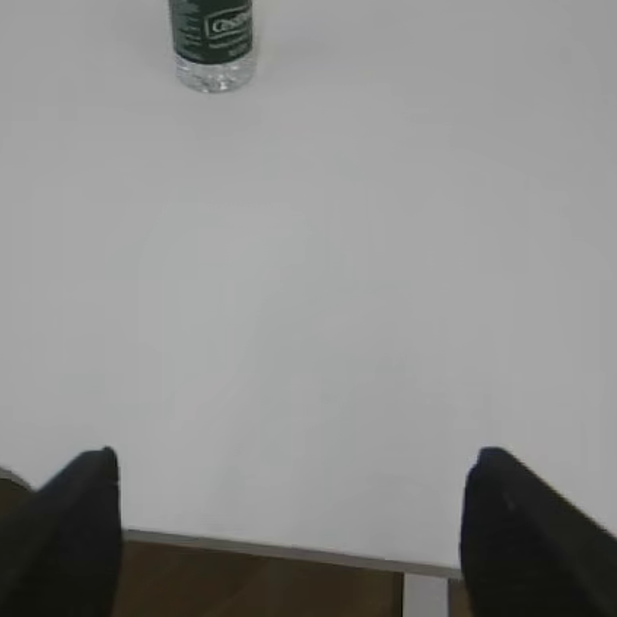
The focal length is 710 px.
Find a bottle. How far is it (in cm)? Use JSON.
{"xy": [212, 29], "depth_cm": 49.5}
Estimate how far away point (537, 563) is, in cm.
9.1
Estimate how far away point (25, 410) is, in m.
0.375
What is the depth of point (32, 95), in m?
0.530
